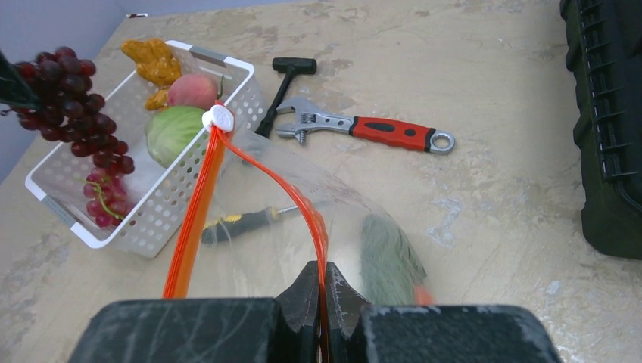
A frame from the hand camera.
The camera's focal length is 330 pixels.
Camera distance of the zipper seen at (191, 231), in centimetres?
About 16.1 centimetres.
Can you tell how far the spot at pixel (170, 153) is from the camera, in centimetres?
Somewhere near 41.4 centimetres.
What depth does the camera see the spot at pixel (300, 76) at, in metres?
About 0.537 metres from the camera.
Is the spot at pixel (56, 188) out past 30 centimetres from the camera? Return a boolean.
true
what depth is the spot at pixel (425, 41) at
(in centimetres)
I'd say 50.7 centimetres.
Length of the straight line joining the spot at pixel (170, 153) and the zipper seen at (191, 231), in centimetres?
My estimate is 29.2 centimetres.
